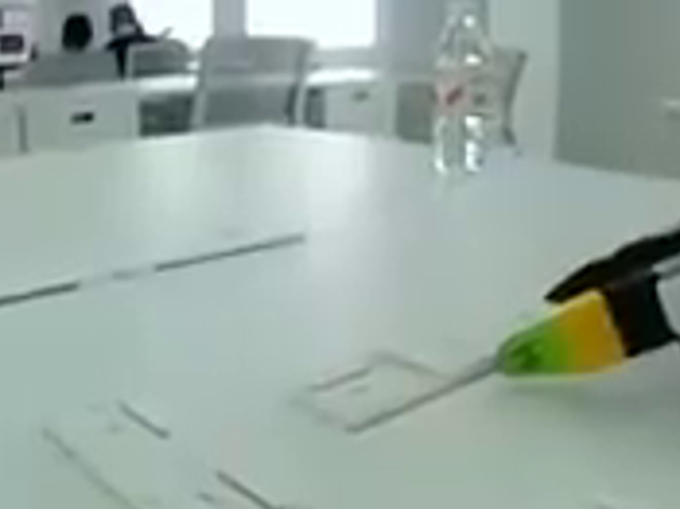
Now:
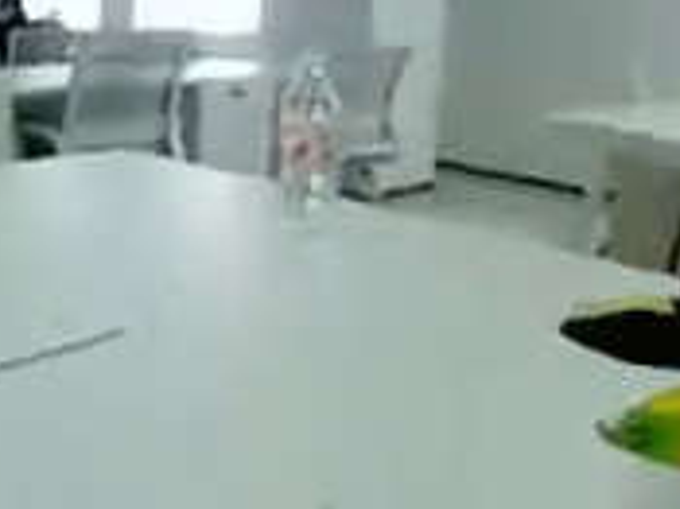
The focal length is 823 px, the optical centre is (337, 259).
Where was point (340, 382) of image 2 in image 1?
[513, 278]
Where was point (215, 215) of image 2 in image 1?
[360, 174]
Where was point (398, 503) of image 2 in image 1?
hidden
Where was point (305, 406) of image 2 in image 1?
[483, 293]
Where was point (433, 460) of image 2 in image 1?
hidden
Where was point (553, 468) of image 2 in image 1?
out of view
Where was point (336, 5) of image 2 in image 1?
[450, 8]
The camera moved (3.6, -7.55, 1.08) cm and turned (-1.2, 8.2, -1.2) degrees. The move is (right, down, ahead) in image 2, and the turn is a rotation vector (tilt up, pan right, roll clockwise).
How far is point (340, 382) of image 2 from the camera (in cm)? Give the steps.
In image 1: (513, 278)
Lens distortion: small
With the camera's turn undone = (513, 278) rotated by (1.2, -8.2, 1.2) degrees = (392, 263)
Parallax in y = 263 - 382 = -119 px
Pixels from centre = 263 - 259 = 4 px
Depth = (focal length · move down - pixels from centre · move ahead) / parallax = (823 · (-7.55) - 4 · 1.08) / (-119) = (-6213.65 - 4.32) / (-119) = -6217.97 / (-119) = 52.3 cm
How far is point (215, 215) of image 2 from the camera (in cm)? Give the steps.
In image 1: (360, 174)
Lens distortion: small
With the camera's turn undone = (360, 174) rotated by (1.2, -8.2, 1.2) degrees = (244, 155)
Parallax in y = 155 - 215 = -60 px
Pixels from centre = 155 - 259 = -104 px
Depth = (focal length · move down - pixels from centre · move ahead) / parallax = (823 · (-7.55) - (-104) · 1.08) / (-60) = (-6213.65 - (-112.32)) / (-60) = -6101.33 / (-60) = 101.7 cm
